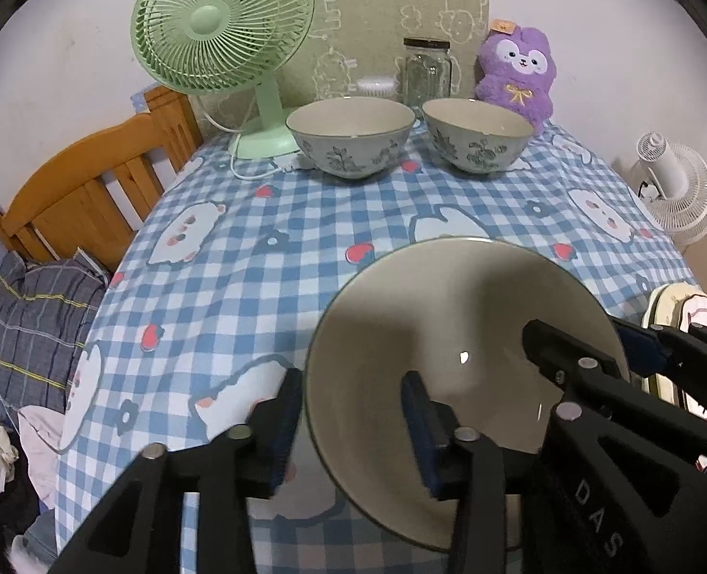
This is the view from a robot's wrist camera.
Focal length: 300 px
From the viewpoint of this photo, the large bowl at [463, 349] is 0.140 metres away.
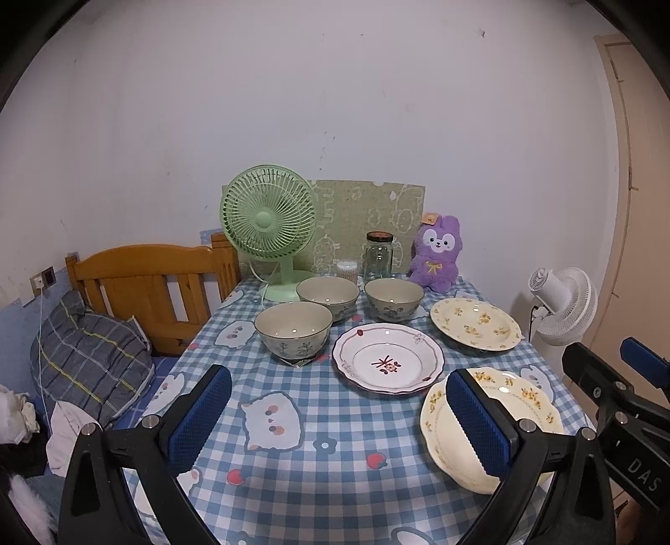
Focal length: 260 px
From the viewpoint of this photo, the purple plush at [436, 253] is 0.650 metres away.
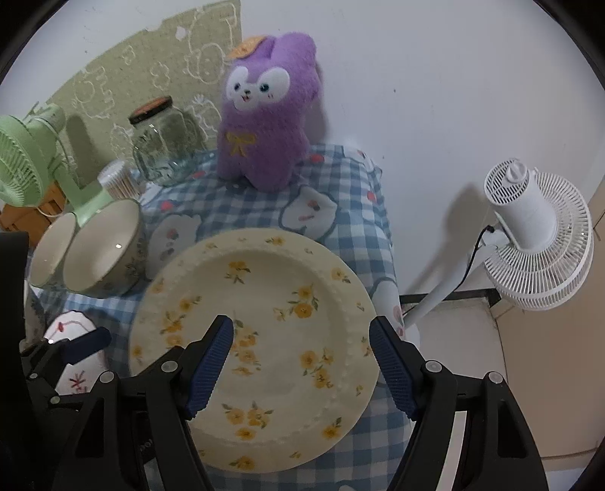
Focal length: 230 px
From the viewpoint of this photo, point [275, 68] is 0.201 metres away.
